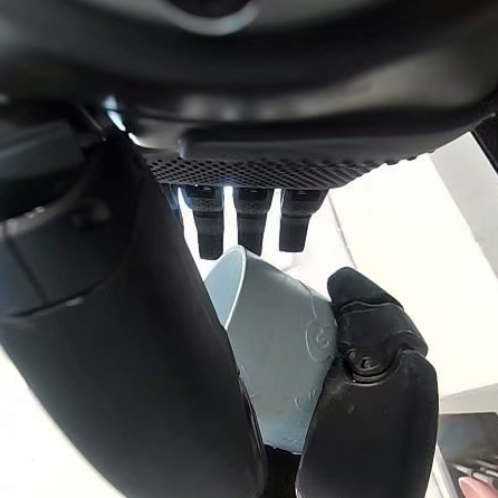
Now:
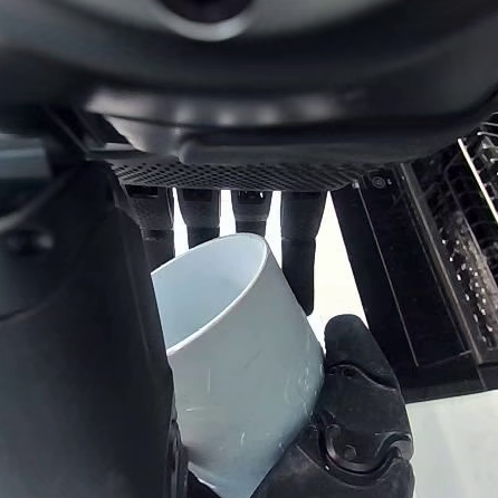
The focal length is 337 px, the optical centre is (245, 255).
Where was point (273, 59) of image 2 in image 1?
on the gripper
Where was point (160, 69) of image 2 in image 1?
on the gripper
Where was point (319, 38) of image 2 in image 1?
on the gripper
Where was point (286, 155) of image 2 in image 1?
on the gripper
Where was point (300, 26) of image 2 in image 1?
on the gripper
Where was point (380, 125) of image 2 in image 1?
on the gripper
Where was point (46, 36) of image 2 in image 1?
on the gripper
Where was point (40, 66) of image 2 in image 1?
on the gripper
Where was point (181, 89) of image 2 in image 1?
on the gripper
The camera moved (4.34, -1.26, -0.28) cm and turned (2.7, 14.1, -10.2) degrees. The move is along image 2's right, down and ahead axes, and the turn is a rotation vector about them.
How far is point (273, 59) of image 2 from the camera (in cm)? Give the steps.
Match in image 1: it moves with the camera, so can't triangulate
Estimated depth ~ 4.3 cm
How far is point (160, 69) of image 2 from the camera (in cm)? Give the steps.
Match in image 1: it moves with the camera, so can't triangulate
Estimated depth ~ 4.4 cm
